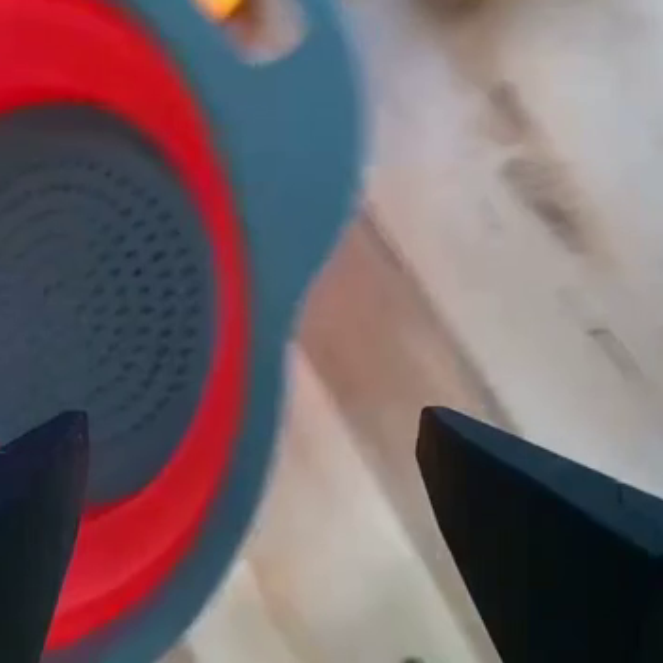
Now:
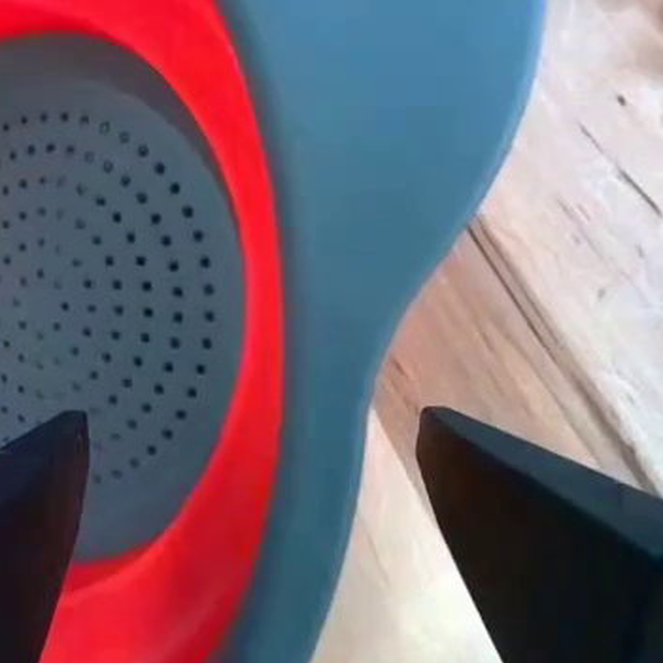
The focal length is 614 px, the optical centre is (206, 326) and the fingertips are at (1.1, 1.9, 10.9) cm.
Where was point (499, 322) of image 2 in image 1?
[397, 306]
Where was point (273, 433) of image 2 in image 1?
[237, 400]
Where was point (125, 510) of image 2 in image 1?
[125, 464]
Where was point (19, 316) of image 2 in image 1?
[42, 316]
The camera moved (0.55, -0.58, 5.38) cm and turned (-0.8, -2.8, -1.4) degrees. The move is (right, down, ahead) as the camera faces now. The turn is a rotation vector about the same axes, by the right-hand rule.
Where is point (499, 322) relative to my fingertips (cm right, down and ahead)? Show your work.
In image 1: (397, 306)
Lens distortion: small
With the camera's turn undone = (397, 306) rotated by (0.8, 2.8, 1.4) degrees = (431, 302)
Parallax in x = 431 - 499 = -68 px
Pixels from centre = 431 - 206 = 225 px
Depth = (focal length * move right - pixels from centre * move ahead) / parallax = (614 * 0.55 - 225 * 5.38) / (-68) = (337.7 - 1210.5) / (-68) = -872.8 / (-68) = 12.8 cm
Right of the camera = (x - centre x) * depth / focal length = (499 - 206) * 12.8 / 614 = 6.1 cm
Down from the camera = (y - centre y) * depth / focal length = (322 - 326) * 12.8 / 614 = -0.1 cm
Offset = (right, down, depth) - fingertips = (6.1, -0.1, 12.8) - (1.1, 1.9, 10.9) = (5.0, -2.0, 1.9) cm
Is that point where the fingertips would close? no
